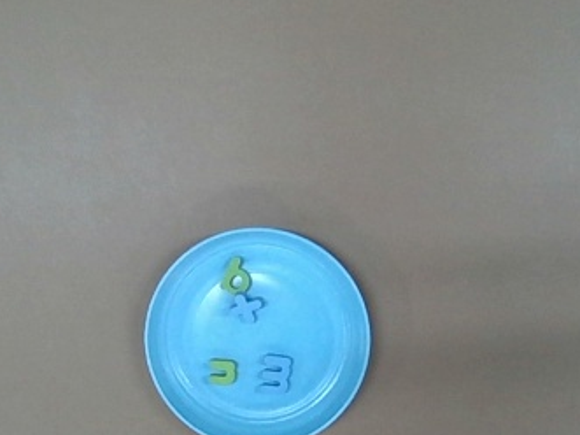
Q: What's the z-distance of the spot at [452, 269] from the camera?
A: approx. 616 mm
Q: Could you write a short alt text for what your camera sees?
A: A round blue plate holding small green and blue letter-shaped pieces on a plain brown surface.
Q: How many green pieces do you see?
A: Two.
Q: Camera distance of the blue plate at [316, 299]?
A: approx. 612 mm
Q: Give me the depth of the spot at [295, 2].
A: approx. 614 mm
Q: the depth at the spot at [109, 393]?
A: approx. 619 mm
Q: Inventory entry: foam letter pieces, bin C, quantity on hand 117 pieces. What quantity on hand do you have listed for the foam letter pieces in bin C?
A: The entry lists 117 pieces on hand.
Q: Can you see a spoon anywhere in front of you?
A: No, there isn't one.
